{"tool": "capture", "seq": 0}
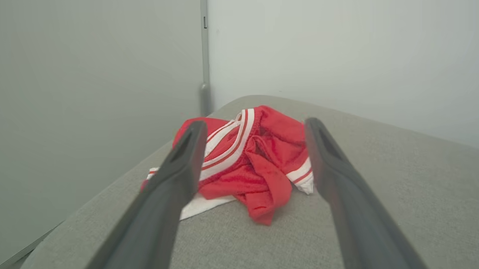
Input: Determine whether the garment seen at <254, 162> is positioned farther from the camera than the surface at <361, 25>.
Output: no
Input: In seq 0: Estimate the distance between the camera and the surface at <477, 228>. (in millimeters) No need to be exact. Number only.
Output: 245
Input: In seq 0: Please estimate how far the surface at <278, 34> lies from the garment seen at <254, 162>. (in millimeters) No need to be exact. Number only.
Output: 508
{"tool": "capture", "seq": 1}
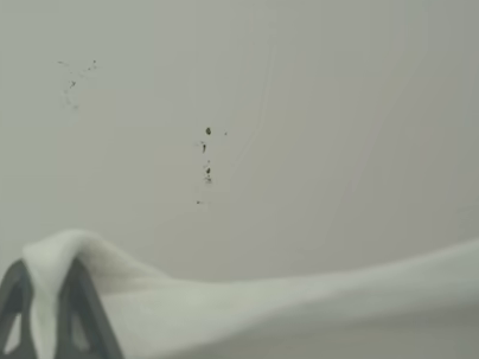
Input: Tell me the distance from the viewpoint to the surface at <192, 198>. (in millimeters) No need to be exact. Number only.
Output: 425
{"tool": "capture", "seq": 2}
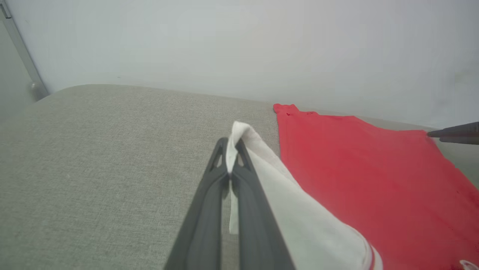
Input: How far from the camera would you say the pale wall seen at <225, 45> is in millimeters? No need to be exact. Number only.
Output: 514
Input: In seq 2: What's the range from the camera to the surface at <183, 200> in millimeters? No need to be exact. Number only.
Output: 198
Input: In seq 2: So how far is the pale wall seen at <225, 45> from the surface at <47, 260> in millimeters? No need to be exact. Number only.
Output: 525
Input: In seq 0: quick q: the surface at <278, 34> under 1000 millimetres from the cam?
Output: yes
